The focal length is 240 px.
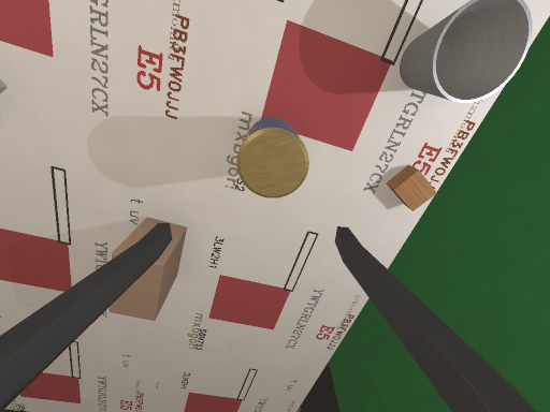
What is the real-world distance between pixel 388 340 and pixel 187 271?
64.0 cm

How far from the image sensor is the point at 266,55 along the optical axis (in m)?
0.291

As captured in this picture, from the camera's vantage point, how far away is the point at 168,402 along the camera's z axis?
0.618m

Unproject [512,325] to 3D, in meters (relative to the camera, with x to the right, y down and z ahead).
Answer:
(0.433, 0.218, 0.432)

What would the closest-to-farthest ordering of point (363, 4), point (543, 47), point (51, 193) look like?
point (363, 4), point (51, 193), point (543, 47)

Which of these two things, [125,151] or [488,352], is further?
[488,352]

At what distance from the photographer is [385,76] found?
304 mm

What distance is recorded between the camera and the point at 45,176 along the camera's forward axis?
0.350m

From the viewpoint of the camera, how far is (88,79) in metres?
0.298

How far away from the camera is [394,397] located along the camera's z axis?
0.639m

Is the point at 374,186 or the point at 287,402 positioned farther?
the point at 287,402

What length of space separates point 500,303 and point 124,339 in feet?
2.519

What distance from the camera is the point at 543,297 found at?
0.402 m

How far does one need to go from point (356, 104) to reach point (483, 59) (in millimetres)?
133

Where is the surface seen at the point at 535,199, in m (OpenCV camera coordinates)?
(0.492, -0.013, 0.448)

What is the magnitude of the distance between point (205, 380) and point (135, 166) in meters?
0.538

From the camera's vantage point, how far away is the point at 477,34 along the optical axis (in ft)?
0.825
